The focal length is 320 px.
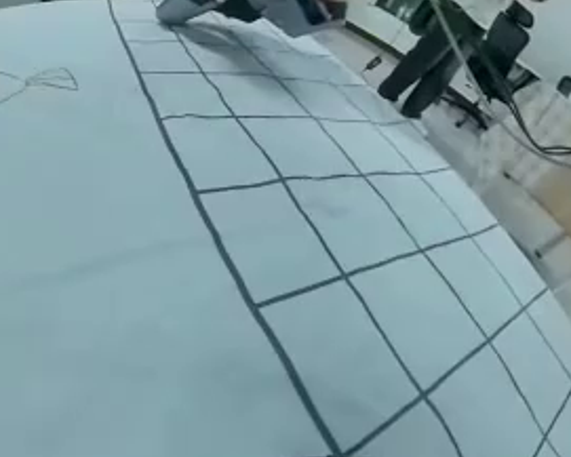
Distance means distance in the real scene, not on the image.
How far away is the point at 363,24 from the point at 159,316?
4524 mm

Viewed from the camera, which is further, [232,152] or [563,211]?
[563,211]

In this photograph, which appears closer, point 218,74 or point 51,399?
point 51,399

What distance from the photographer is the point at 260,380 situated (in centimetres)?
11.0

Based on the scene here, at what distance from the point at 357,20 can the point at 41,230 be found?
4.528 meters

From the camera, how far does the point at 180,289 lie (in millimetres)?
126

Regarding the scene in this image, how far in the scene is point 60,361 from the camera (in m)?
0.092

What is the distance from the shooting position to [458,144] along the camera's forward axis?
234.8 cm

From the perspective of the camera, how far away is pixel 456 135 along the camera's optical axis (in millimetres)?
2460

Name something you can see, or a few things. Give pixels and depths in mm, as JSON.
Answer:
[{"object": "tablecloth", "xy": [76, 266], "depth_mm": 118}]

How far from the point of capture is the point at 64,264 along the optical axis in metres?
0.117

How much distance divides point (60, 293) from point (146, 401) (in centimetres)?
5.4

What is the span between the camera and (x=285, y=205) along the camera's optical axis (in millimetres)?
181

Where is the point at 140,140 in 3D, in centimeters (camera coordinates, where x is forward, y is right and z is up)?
(18.0, -8.2, 5.3)

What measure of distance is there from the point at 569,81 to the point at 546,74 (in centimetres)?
64.4

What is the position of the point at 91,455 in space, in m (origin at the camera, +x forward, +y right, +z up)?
(0.082, -0.069, -0.072)

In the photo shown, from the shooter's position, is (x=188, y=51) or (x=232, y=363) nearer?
(x=232, y=363)

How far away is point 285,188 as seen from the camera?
0.190m
